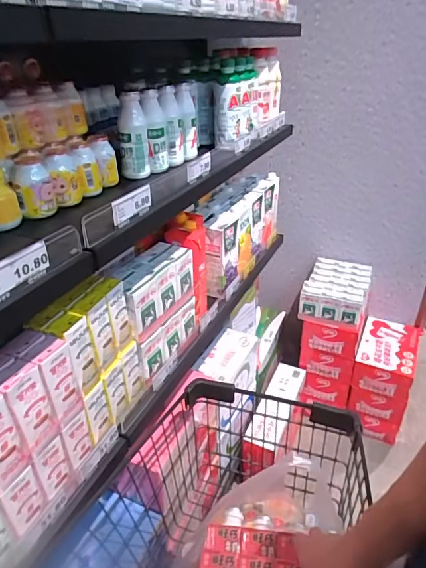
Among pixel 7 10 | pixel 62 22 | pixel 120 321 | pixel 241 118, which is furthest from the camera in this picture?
pixel 241 118

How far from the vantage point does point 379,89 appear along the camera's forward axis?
121.1 cm

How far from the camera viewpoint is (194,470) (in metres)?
0.88

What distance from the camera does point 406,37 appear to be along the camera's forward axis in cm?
111.2

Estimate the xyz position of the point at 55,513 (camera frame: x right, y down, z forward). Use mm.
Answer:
(-219, 319, 564)

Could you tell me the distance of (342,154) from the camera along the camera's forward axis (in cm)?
136.1

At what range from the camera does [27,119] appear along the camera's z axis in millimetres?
584

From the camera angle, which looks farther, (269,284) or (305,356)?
(269,284)

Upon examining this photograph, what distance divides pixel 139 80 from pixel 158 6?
39.0 cm

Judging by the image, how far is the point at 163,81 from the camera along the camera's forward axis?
0.91m

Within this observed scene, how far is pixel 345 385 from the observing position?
4.763ft

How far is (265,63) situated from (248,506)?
3.337 feet

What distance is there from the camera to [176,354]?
2.723ft

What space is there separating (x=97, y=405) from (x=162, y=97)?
0.56 metres

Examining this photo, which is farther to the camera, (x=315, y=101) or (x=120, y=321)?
(x=315, y=101)

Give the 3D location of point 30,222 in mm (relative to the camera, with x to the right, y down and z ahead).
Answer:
(-265, -89, 589)

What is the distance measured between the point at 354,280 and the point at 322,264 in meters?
0.15

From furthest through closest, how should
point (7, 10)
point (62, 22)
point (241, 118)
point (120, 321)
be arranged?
1. point (241, 118)
2. point (120, 321)
3. point (62, 22)
4. point (7, 10)

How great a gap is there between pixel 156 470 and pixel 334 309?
80.9 cm

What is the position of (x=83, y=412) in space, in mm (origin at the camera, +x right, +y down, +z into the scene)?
(-189, 187, 591)

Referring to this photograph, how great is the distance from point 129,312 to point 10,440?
0.27 metres

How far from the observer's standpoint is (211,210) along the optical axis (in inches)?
41.94

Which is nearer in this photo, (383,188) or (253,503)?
(253,503)
